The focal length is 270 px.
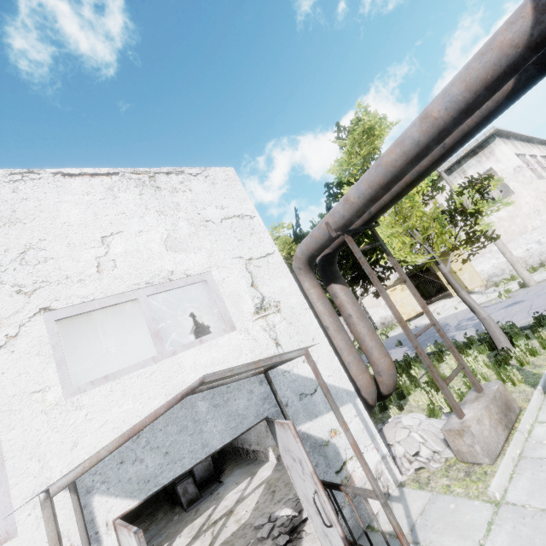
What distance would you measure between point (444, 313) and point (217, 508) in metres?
21.0

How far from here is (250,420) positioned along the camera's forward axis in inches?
180

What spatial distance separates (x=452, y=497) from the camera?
4.25 meters

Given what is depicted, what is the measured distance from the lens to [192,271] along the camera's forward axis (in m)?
5.39

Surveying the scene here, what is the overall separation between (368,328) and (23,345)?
7002mm

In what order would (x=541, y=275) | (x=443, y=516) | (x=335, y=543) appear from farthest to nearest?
1. (x=541, y=275)
2. (x=443, y=516)
3. (x=335, y=543)

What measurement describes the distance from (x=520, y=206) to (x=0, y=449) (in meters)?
27.8

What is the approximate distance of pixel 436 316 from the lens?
72.6ft

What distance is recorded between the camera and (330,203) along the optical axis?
40.6 ft

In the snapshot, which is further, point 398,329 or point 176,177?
point 398,329

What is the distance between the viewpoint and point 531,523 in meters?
3.30

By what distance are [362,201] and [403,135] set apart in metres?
1.29

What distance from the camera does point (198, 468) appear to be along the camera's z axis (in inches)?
368

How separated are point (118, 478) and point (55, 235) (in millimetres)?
3825

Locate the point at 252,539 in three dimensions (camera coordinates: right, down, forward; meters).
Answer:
(-0.41, 5.50, 5.63)

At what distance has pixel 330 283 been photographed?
307 inches

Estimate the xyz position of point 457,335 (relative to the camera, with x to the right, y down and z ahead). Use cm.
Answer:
(899, 305, 1328)

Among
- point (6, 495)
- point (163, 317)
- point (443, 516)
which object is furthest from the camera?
point (163, 317)

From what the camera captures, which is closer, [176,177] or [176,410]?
[176,410]

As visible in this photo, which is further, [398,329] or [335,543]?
[398,329]

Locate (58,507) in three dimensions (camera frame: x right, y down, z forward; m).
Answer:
(-2.51, 2.74, 3.20)

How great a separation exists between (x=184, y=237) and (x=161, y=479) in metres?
4.07

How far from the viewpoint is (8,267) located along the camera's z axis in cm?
410
